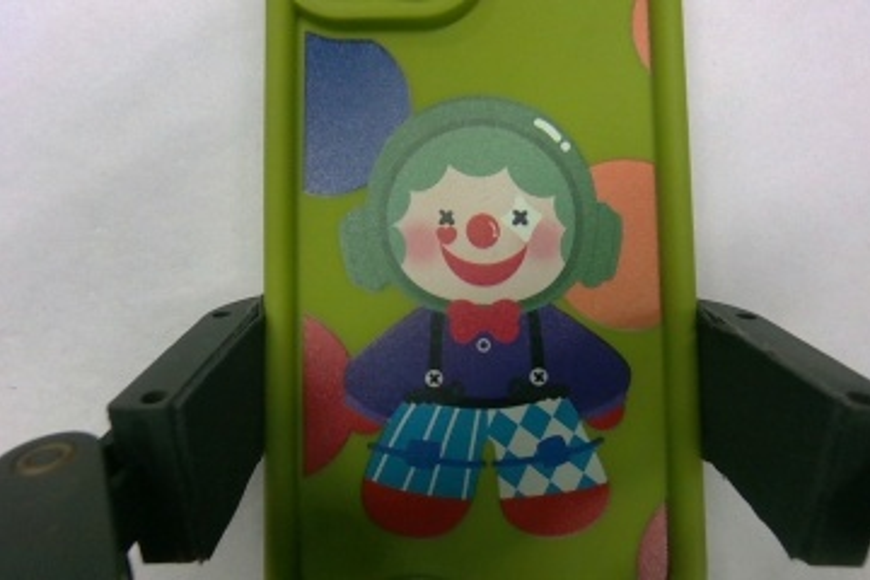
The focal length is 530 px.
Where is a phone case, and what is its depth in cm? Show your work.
Position in the image: (484, 421)
Edges: (267, 290), (692, 290)
Size in the image = 692 - 267 = 425 px
Real size ≈ 6.8 cm
Depth = focal length · real size / size in the image = 530 · 6.8 / 425 = 8.5 cm
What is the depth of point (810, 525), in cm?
6.1
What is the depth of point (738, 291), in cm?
10.7
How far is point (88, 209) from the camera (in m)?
0.105
